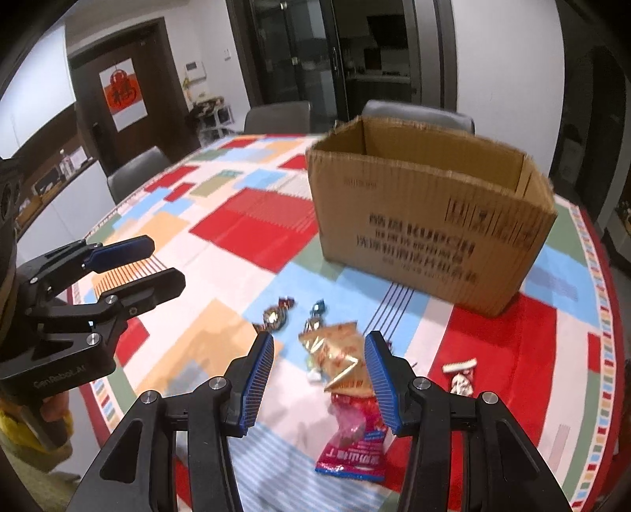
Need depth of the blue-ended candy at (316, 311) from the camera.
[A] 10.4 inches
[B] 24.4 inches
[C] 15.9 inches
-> [A]
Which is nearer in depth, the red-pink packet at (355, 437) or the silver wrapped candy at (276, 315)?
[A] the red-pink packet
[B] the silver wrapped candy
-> [A]
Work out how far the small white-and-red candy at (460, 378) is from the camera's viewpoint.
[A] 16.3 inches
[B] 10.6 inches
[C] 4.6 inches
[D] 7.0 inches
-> [D]
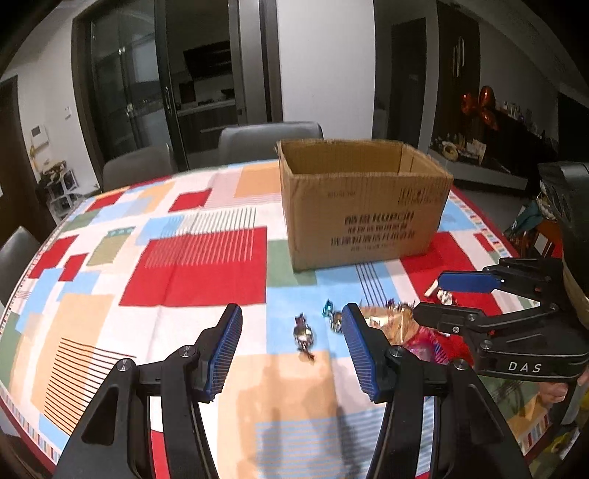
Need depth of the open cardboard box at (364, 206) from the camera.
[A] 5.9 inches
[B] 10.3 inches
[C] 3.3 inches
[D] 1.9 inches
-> [B]
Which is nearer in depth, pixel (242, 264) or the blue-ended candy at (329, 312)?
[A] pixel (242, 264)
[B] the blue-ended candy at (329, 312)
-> [B]
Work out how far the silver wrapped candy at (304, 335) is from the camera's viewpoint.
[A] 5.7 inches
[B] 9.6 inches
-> [B]
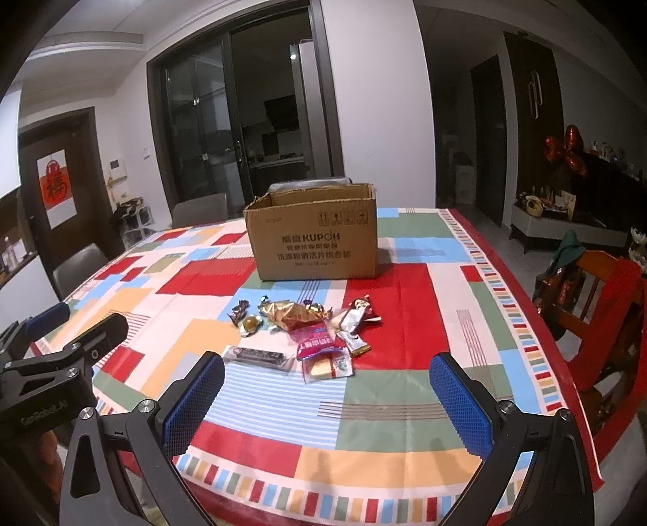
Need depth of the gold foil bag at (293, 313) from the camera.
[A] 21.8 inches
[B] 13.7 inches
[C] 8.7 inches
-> [B]
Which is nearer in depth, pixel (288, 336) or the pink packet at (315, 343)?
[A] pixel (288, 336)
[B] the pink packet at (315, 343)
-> [B]
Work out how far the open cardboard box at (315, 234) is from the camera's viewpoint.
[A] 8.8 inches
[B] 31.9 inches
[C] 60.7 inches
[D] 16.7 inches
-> [D]
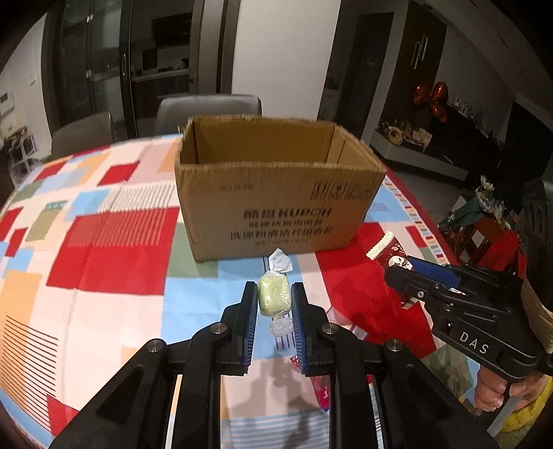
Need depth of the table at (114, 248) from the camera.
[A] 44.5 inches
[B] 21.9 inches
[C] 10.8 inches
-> [C]
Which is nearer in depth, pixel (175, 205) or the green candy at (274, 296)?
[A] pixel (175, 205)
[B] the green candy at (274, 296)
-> [B]
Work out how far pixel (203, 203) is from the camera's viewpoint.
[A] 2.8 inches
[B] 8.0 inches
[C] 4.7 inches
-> [B]
